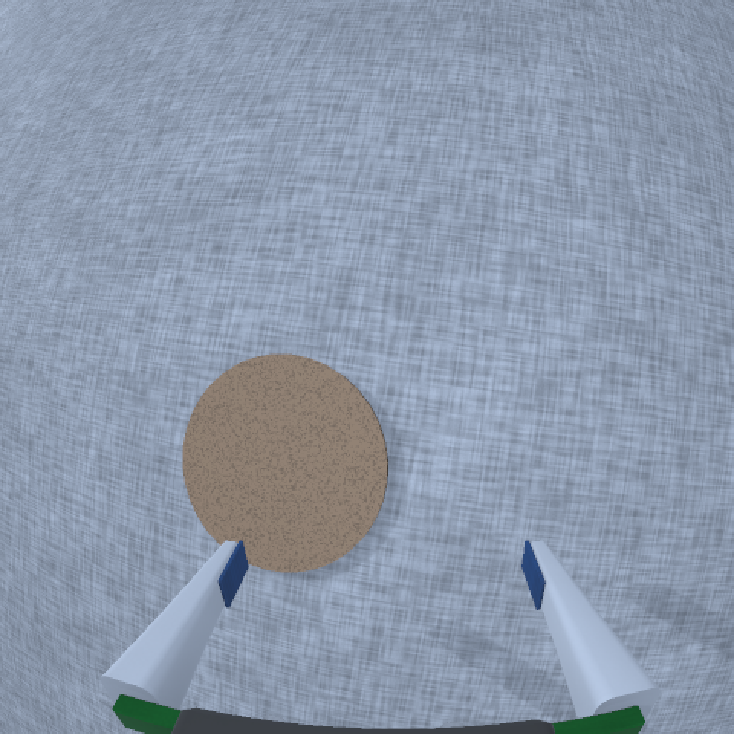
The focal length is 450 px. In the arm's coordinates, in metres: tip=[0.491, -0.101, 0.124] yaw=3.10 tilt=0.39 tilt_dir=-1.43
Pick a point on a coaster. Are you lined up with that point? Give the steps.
Coaster: pixel (285, 462)
Where the gripper would land: (393, 536)
Offset right in the picture ≈ -0.044 m
Offset up in the picture ≈ 0.031 m
Picture right, in the arm's axes = (cos(yaw), sin(yaw)) = (cos(3.10), sin(3.10)) = (-0.999, 0.042)
Picture up, in the arm's axes = (-sin(yaw), cos(yaw)) = (-0.042, -0.999)
Move = offset right · picture right + offset up · picture up = -0.044 · (-0.999, 0.042) + 0.031 · (-0.042, -0.999) = (0.043, -0.033) m
Target = tip + move = (0.491, -0.101) + (0.043, -0.033) = (0.534, -0.134) m
Distance to move = √(0.043² + (-0.033)²) = 0.054 m
Lined up (within 0.02 m)? 0.054 ≥ 0.02, so no
